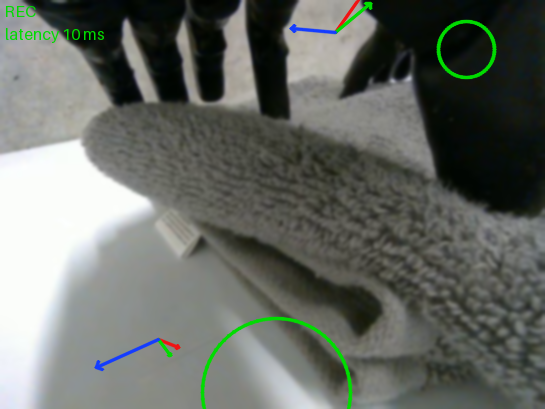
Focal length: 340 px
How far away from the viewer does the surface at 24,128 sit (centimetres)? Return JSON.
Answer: {"value_cm": 49.6}
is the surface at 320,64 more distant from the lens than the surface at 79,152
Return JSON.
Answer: {"value": true}
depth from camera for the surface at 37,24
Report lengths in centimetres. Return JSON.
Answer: {"value_cm": 46.9}
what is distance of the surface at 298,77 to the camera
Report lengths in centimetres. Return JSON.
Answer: {"value_cm": 71.1}
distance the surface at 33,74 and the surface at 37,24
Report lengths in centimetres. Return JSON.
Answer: {"value_cm": 6.8}
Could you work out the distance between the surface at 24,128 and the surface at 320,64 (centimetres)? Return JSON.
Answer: {"value_cm": 56.7}
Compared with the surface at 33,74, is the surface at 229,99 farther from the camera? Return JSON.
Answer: {"value": true}
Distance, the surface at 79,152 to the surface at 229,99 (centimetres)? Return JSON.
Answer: {"value_cm": 29.0}
